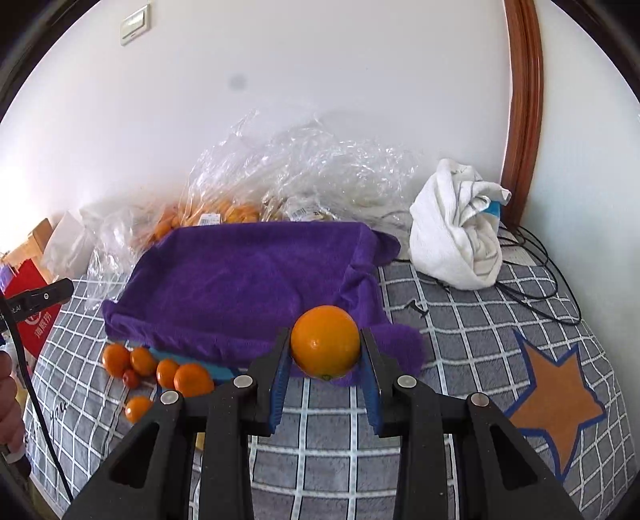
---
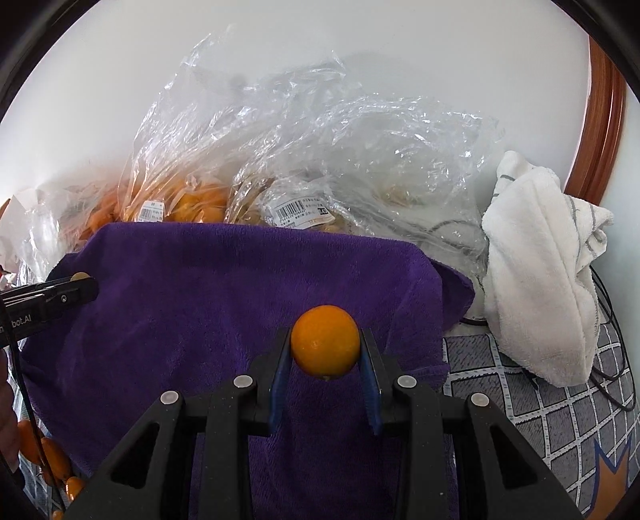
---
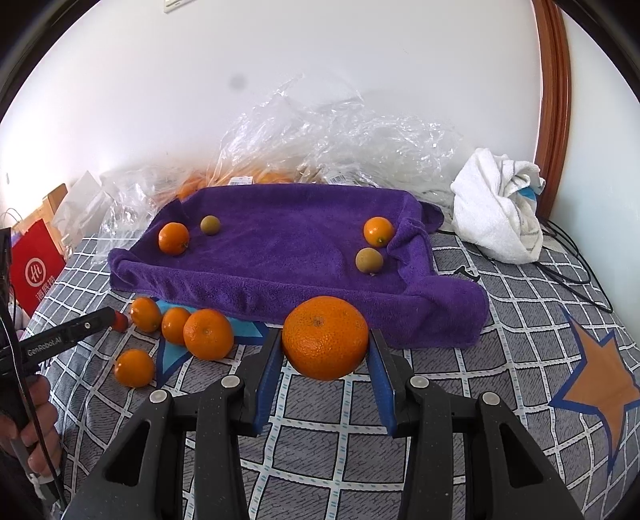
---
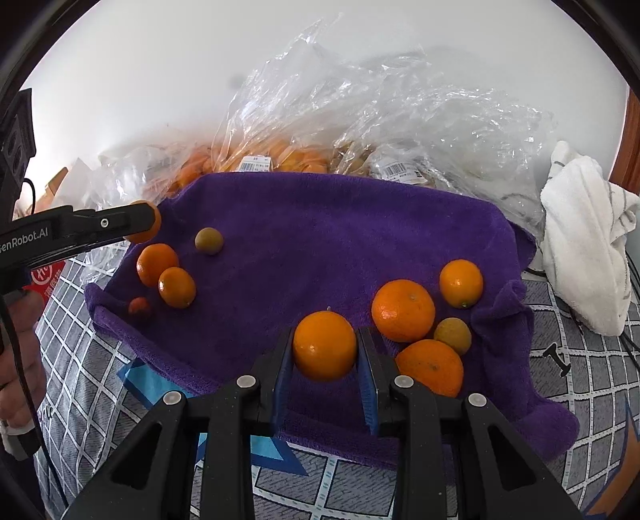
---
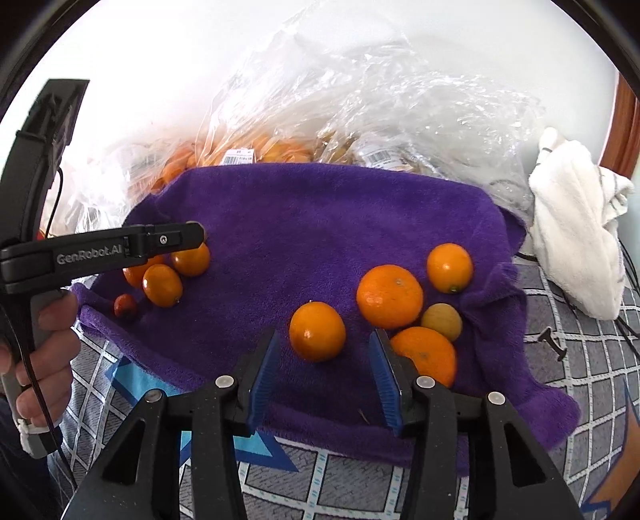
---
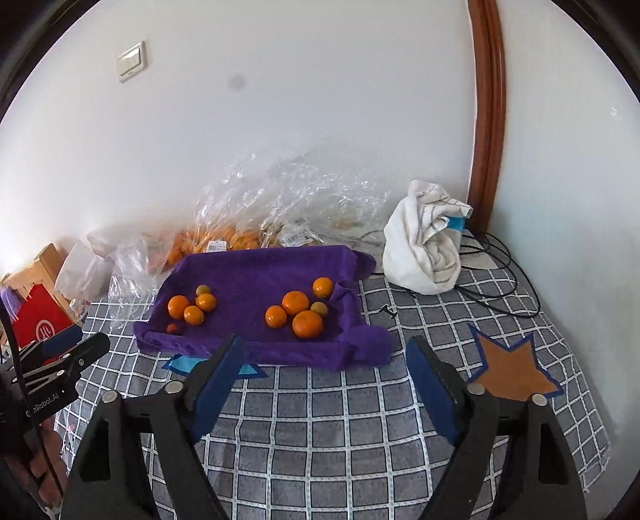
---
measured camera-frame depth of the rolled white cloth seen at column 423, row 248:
35.4 cm
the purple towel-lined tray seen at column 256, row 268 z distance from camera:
45.6 cm
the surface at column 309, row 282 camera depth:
42.0 cm
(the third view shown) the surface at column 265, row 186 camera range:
34.7 cm
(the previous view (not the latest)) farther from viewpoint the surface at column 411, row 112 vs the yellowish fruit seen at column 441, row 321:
the surface at column 411, row 112
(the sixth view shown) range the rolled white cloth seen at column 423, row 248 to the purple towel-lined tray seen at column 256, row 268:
30.0 cm
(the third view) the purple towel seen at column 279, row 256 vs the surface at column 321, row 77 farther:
the surface at column 321, row 77
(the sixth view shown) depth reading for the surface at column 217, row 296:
41.1 cm
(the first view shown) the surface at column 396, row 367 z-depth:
8.5 cm
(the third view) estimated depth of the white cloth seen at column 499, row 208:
21.8 cm
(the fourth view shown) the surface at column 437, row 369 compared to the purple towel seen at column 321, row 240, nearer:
the surface at column 437, row 369
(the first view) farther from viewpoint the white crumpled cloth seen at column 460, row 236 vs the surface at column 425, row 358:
the white crumpled cloth seen at column 460, row 236
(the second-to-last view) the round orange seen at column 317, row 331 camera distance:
12.2 cm
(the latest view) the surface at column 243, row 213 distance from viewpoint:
51.0 cm
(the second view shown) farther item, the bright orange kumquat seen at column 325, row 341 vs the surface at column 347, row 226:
the surface at column 347, row 226
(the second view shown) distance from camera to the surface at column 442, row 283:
15.2 cm
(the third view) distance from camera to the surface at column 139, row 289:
22.8 cm
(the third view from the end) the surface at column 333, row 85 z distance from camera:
24.2 cm
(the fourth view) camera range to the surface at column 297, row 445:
11.8 cm
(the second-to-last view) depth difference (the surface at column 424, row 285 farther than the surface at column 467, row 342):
3.0 cm
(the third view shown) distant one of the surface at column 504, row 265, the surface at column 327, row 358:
the surface at column 504, row 265
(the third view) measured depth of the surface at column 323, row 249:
26.7 cm
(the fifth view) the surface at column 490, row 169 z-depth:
23.3 cm
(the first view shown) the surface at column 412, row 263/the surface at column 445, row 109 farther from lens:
the surface at column 445, row 109
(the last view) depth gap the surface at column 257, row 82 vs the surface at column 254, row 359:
6.6 cm
